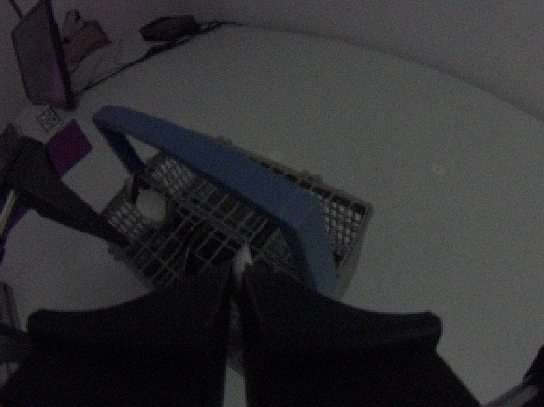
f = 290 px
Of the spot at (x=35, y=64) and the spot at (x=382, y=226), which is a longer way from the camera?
spot at (x=35, y=64)

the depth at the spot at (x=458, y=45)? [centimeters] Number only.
41.6

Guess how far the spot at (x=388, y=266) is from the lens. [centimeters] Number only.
29.8

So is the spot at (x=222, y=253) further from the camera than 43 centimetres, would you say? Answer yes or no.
no

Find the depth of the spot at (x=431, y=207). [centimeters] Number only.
32.6

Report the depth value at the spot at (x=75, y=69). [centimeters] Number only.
103.0

